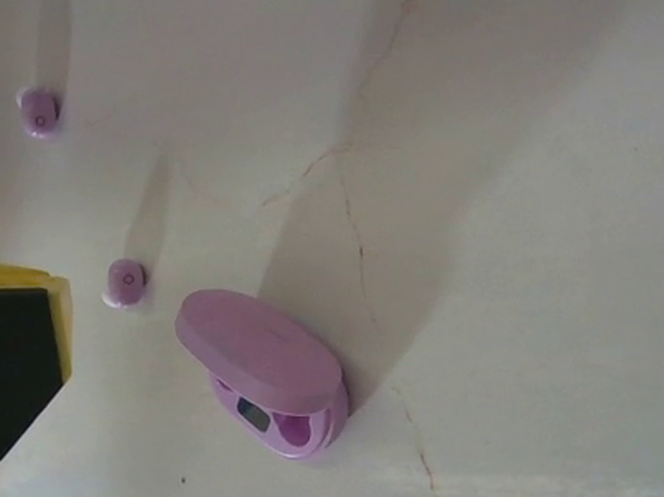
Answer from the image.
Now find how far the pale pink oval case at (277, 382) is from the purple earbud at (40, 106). Approx. 19.0 cm.
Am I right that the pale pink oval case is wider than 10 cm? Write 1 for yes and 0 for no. 0
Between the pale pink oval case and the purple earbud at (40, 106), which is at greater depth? The purple earbud.
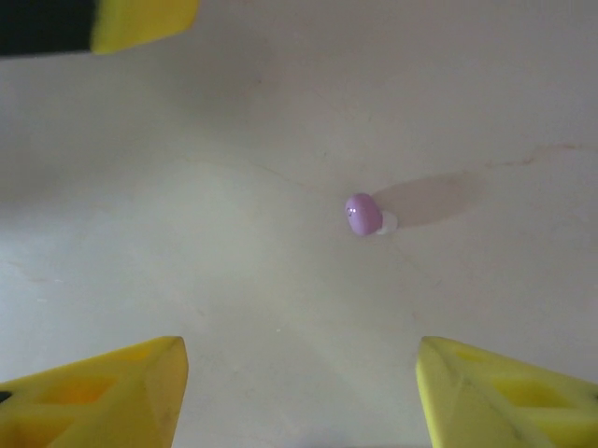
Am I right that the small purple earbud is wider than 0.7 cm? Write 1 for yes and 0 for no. 1
